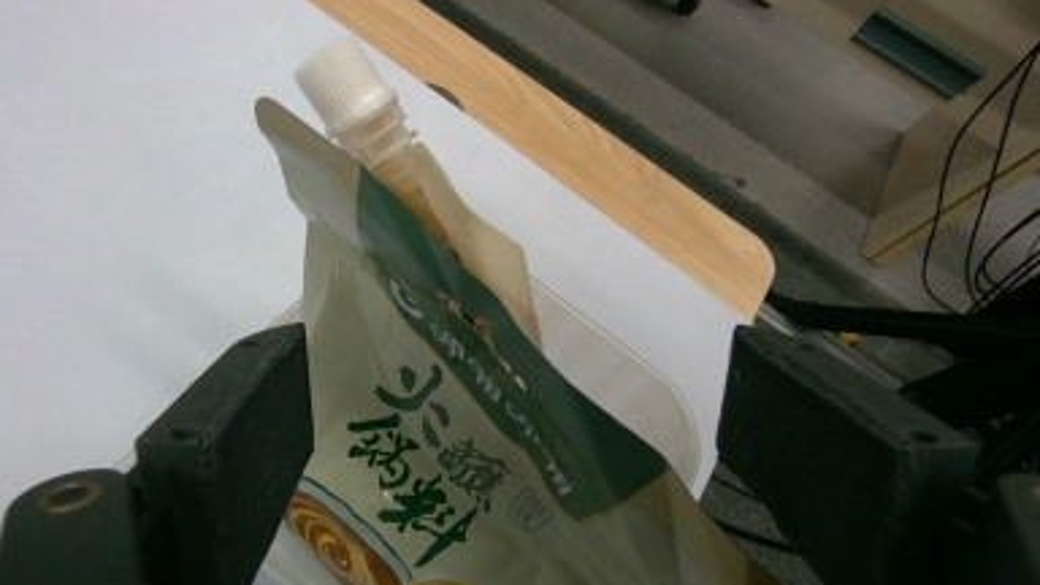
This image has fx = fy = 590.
Input: In the real world, how wide is the white cap located at column 348, row 93?
Output: Approx. 16 millimetres
Input: Say which is nearer to the lens: the packet located at column 502, row 526 or the white cap located at column 348, row 93.
Output: The white cap
Input: In the actual world, the packet located at column 502, row 526 is how far from the white cap located at column 348, row 93?
Output: Approx. 114 millimetres
